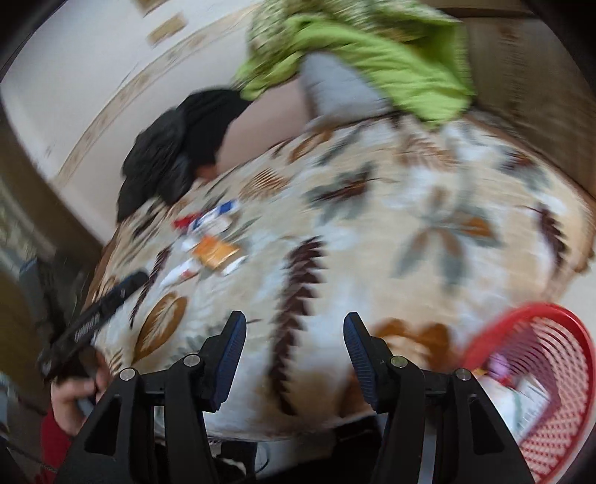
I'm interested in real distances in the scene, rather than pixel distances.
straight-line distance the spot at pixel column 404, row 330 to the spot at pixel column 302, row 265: 15.3 centimeters.
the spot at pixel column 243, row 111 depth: 64.3 centimeters.
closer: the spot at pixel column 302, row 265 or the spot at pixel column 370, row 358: The spot at pixel column 370, row 358.
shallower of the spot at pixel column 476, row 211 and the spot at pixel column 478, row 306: The spot at pixel column 478, row 306.
